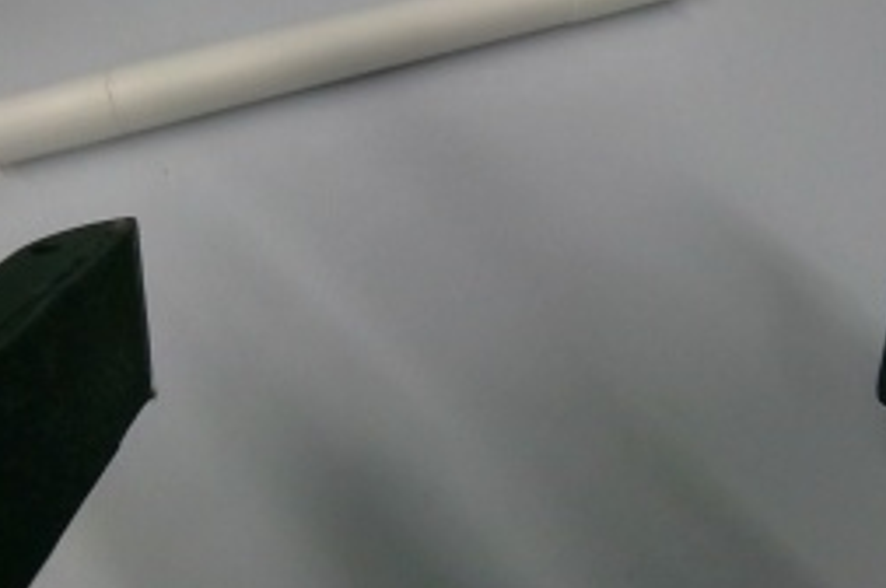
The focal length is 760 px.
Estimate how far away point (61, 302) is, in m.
0.071
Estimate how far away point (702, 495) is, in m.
0.122
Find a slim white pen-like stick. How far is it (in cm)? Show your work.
Location: (162, 92)
Edges: (324, 23), (338, 78)
Size in pixels = sqrt((338 - 324)^2 + (78 - 23)^2) = 57 px
Real size ≈ 1.1 cm
Distance = focal length * real size / size in pixels = 760 * 1.1 / 57 = 14.7 cm
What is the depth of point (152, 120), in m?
0.147
